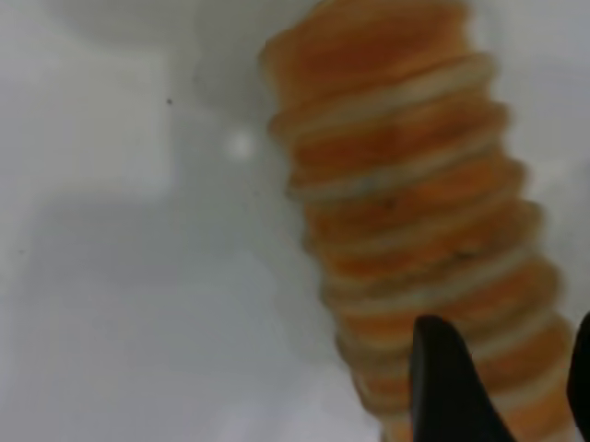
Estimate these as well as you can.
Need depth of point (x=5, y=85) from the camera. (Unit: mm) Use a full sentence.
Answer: Measured from the camera, point (x=5, y=85) is 149mm away.
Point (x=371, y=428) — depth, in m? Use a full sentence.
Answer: The camera sees point (x=371, y=428) at a depth of 0.193m.
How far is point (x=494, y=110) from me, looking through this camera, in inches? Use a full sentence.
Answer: Seen from the camera, point (x=494, y=110) lies at a depth of 5.7in.
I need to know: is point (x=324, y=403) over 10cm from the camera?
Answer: Yep
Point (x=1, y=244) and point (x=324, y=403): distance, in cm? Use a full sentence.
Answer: The vector from point (x=1, y=244) to point (x=324, y=403) has a length of 10.9cm.
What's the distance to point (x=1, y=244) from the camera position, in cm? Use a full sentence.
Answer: From the viewpoint of this photo, point (x=1, y=244) is 15.7cm away.
